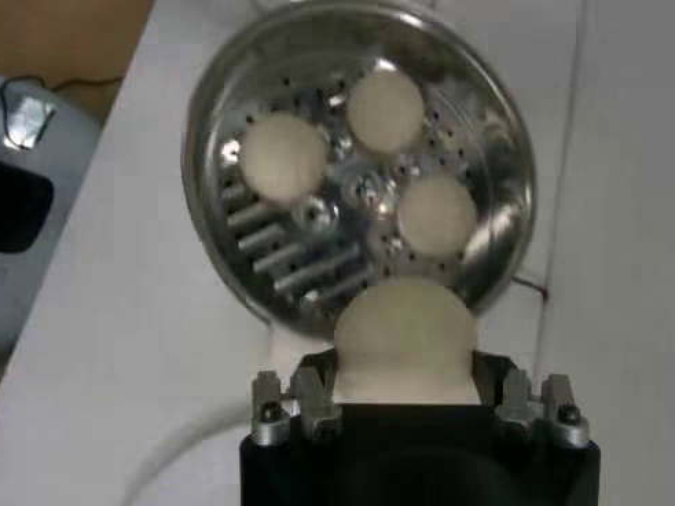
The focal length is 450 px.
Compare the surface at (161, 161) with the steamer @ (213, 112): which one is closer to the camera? The steamer @ (213, 112)
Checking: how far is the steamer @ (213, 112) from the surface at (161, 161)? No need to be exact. 20 cm
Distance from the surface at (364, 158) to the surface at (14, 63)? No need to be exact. 127 cm
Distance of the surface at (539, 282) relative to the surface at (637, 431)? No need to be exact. 23 cm
